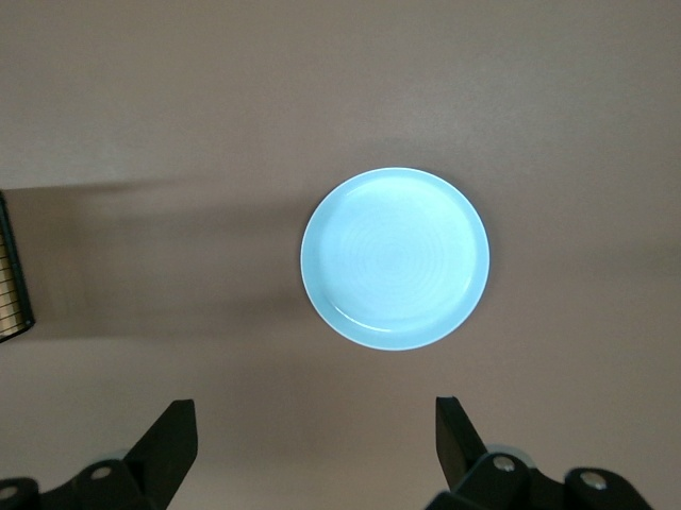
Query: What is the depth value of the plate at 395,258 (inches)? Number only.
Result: 16.4
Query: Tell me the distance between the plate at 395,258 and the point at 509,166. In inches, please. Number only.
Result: 5.5
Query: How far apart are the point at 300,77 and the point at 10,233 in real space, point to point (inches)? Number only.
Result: 14.1
